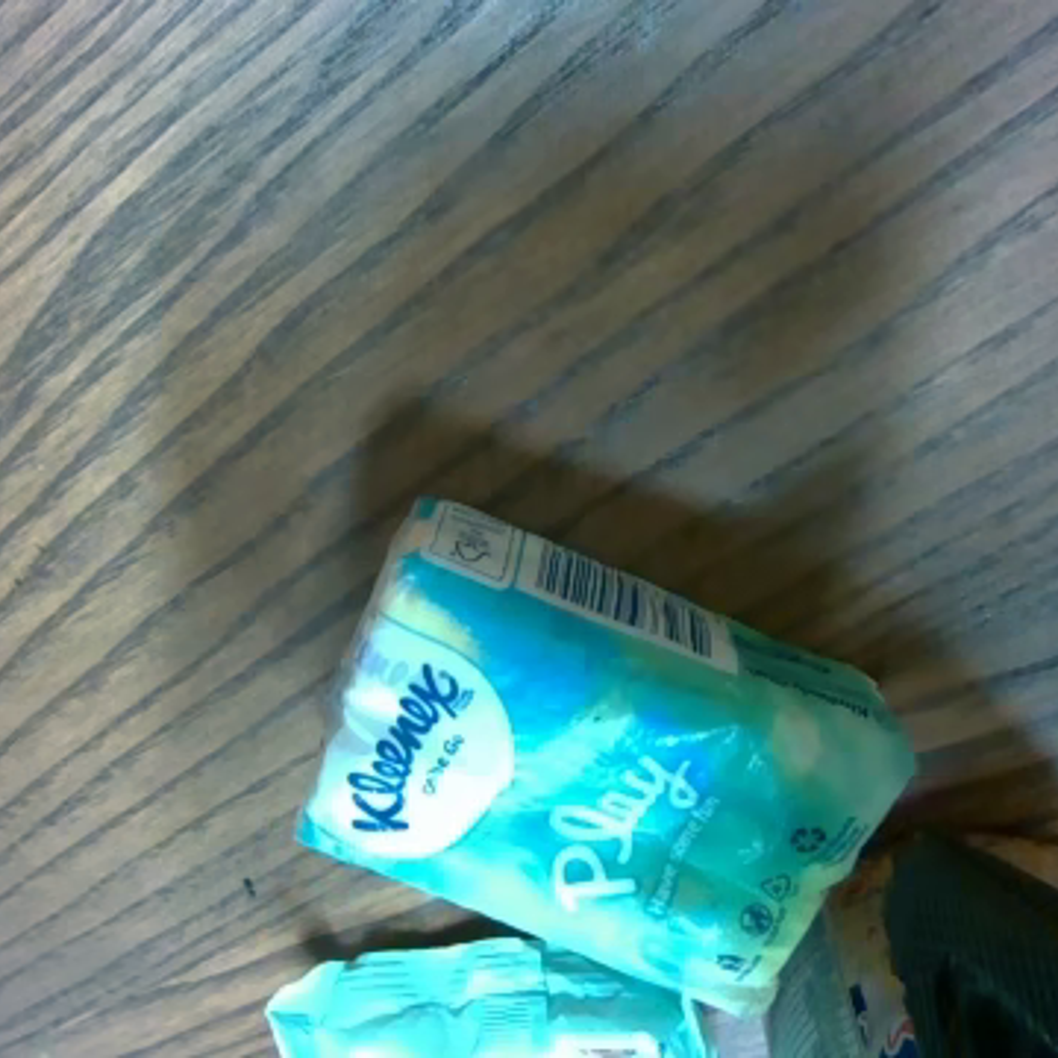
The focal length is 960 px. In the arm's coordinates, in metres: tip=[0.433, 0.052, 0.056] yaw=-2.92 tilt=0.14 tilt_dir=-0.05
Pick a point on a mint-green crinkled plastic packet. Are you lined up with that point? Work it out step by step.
Mint-green crinkled plastic packet: pixel (609, 768)
Spot straight below the gripper: (465, 712)
Gap right in the image: about 0.018 m
Gap up in the image: about -0.006 m
Image right, in the arm's axes = (cos(yaw), sin(yaw)) = (cos(-2.92), sin(-2.92)) = (-0.976, -0.220)
Image up, in the arm's axes = (-sin(yaw), cos(yaw)) = (0.220, -0.976)
Move = gap right * image right + gap up * image up = 0.018 * (-0.976, -0.220) + (-0.006) * (0.220, -0.976) = (-0.019, 0.002) m
Target = tip + move = (0.433, 0.052) + (-0.019, 0.002) = (0.414, 0.054) m
Distance to move = sqrt((-0.019)^2 + 0.002^2) = 0.019 m
Lined up (within 0.02 m)? 0.019 < 0.02, so yes
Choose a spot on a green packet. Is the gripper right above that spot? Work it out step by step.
Green packet: pixel (506, 997)
Spot straight below the gripper: (465, 712)
Gap right in the image: about 0.006 m
Gap up in the image: about -0.084 m
Image right, in the arm's axes = (cos(yaw), sin(yaw)) = (cos(-2.92), sin(-2.92)) = (-0.976, -0.220)
Image up, in the arm's axes = (-sin(yaw), cos(yaw)) = (0.220, -0.976)
Move = gap right * image right + gap up * image up = 0.006 * (-0.976, -0.220) + (-0.084) * (0.220, -0.976) = (-0.024, 0.081) m
Target = tip + move = (0.433, 0.052) + (-0.024, 0.081) = (0.409, 0.133) m
Distance to move = sqrt((-0.024)^2 + 0.081^2) = 0.084 m
Lined up (within 0.02 m)? 0.084 >= 0.02, so no
